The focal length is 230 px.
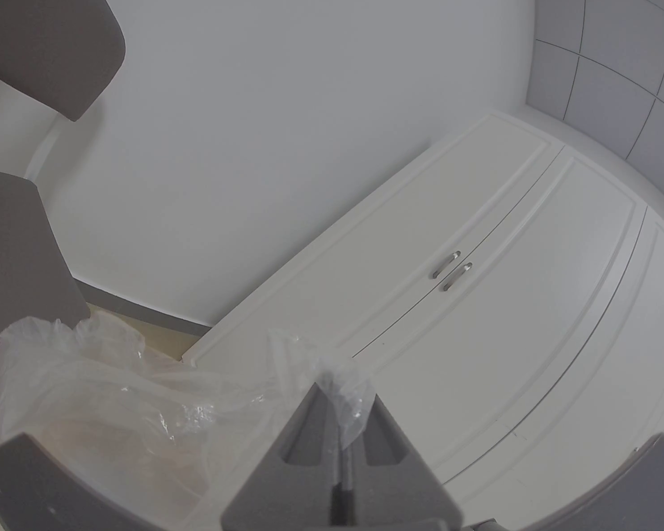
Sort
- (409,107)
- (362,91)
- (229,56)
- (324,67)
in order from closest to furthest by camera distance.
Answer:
(229,56) < (324,67) < (362,91) < (409,107)

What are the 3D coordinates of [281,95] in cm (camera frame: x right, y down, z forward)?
(-15.5, -50.5, 58.4)

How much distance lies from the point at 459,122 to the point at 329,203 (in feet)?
2.919

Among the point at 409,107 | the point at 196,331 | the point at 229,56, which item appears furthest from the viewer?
the point at 196,331

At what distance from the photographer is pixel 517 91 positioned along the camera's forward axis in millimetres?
1108

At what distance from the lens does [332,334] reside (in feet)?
2.132

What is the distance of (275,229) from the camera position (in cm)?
94.4

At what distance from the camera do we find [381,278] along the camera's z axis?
663 millimetres

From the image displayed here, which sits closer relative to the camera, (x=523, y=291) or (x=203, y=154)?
(x=523, y=291)

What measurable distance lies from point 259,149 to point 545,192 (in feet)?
3.051

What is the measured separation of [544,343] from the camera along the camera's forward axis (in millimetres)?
417

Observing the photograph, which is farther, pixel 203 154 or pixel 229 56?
pixel 203 154

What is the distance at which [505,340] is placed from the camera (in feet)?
1.524

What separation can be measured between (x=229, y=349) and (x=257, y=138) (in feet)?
2.342

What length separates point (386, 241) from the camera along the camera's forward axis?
706mm

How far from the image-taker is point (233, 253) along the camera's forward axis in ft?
2.973

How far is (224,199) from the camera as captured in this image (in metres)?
0.729

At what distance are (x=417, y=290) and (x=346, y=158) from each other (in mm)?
591

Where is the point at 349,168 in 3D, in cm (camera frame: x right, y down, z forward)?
(7.2, -40.4, 92.2)

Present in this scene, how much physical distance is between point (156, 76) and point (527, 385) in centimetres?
116.0

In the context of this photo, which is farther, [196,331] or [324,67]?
[196,331]

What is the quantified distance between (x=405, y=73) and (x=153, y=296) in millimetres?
1344

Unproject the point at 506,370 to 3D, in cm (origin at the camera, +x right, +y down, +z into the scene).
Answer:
(41.1, 25.3, 43.7)
